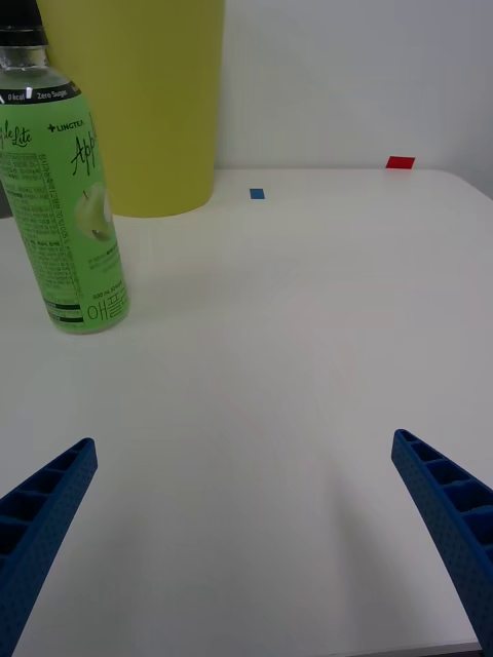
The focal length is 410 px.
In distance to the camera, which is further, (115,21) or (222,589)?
(115,21)

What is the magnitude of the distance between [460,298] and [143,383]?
29.3cm

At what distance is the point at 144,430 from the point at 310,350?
0.137m

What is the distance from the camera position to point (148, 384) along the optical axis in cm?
27.7

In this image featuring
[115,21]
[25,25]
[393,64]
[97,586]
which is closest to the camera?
[97,586]

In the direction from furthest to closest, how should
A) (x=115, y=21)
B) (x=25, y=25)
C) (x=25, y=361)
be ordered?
1. (x=115, y=21)
2. (x=25, y=361)
3. (x=25, y=25)

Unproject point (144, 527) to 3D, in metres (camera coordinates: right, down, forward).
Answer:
(-0.049, 0.099, 0.202)

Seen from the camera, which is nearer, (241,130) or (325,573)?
(325,573)

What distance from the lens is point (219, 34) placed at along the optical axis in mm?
410

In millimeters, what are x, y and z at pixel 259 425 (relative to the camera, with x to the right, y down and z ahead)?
(11, 59, 253)

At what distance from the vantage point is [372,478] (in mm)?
227

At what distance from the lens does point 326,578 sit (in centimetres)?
18.6

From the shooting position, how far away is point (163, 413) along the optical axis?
0.258 m

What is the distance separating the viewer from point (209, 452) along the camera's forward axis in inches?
9.35

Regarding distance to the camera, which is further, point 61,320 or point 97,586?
point 61,320

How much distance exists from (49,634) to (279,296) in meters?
0.279

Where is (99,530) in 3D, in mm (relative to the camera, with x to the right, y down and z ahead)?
(-72, 100, 200)

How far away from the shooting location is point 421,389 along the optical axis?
0.923 ft

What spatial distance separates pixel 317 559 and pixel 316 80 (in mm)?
598

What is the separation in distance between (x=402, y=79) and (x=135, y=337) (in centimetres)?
54.8

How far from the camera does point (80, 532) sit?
0.653 feet

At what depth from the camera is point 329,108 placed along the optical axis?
59.0cm

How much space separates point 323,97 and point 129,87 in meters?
0.314
